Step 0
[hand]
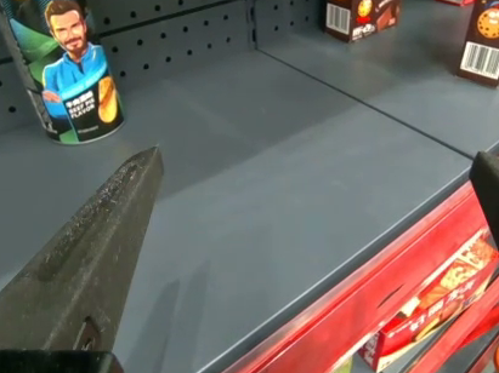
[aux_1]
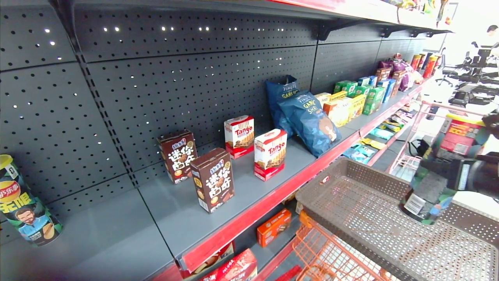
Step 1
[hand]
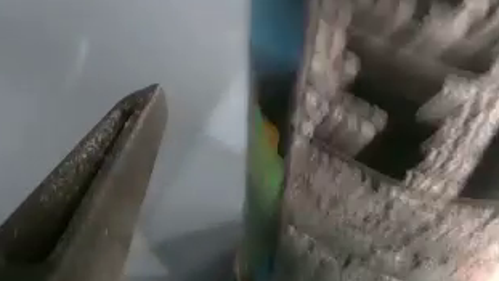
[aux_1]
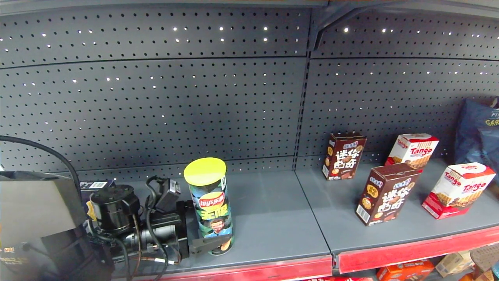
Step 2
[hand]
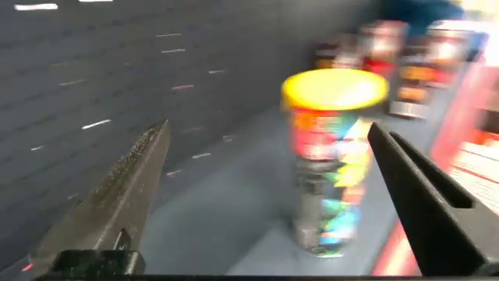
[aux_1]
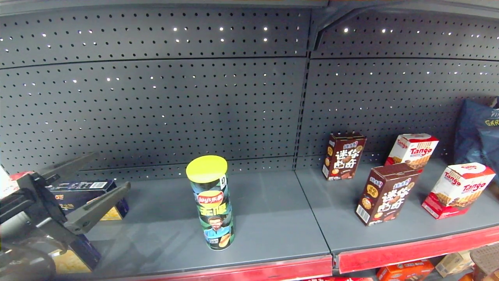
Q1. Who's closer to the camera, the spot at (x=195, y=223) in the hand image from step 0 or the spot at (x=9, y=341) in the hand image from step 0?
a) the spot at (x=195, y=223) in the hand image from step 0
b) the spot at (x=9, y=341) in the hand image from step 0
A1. b)

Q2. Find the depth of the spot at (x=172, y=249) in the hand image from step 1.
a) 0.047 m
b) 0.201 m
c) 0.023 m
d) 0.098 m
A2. b)

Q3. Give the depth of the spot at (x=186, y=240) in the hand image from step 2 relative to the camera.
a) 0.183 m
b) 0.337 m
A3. b)

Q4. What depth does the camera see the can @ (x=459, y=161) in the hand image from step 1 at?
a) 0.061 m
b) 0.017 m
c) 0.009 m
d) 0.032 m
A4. a)

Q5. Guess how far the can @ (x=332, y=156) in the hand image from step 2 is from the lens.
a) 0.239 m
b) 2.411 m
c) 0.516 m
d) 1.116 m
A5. a)

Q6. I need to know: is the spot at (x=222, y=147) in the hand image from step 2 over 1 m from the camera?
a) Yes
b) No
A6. b)

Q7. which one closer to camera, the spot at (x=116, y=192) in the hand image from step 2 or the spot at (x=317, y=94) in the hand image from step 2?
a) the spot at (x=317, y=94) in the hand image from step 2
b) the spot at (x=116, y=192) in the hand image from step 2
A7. b)

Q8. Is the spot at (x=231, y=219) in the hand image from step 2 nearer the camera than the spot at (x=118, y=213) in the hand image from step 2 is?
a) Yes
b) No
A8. b)

